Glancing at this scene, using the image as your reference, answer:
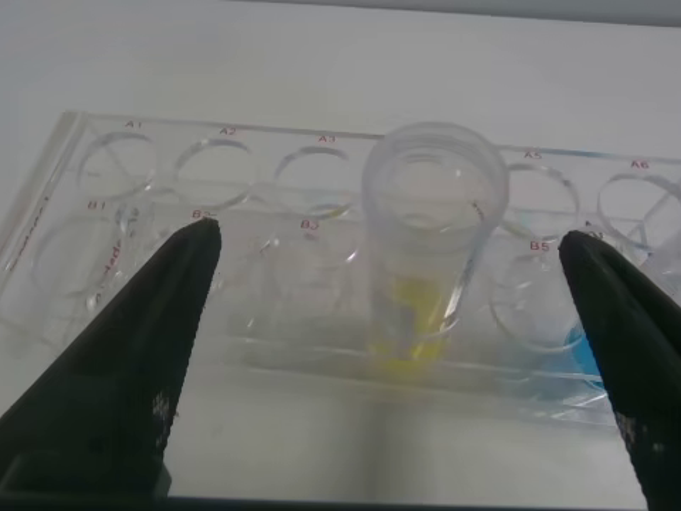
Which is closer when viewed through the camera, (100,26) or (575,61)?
(575,61)

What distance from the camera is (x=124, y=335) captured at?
80 millimetres

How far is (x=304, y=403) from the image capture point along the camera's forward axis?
193 millimetres

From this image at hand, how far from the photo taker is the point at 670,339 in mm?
79

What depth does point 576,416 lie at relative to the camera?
0.184m

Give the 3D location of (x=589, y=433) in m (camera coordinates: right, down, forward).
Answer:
(0.100, 0.072, 0.181)

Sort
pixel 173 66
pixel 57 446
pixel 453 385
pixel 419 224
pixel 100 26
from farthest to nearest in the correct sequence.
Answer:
pixel 100 26
pixel 173 66
pixel 453 385
pixel 419 224
pixel 57 446

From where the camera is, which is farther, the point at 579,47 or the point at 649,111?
the point at 579,47

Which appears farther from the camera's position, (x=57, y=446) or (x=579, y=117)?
(x=579, y=117)

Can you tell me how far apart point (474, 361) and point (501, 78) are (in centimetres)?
18.0

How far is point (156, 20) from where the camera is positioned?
32.9cm

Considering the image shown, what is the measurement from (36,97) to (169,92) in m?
0.087

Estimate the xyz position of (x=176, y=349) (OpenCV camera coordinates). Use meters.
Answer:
(-0.032, 0.018, 0.090)

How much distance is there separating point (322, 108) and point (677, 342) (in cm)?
23.5

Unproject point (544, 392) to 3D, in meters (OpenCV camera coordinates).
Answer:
(0.085, 0.057, 0.189)

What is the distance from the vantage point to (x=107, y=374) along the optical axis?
7.4 cm

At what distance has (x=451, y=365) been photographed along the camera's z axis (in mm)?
196

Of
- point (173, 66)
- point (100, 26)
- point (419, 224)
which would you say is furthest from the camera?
point (100, 26)

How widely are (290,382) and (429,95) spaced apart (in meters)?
0.186

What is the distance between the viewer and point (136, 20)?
0.331 m

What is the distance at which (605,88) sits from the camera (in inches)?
10.69

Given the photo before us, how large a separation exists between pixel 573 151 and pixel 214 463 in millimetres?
235
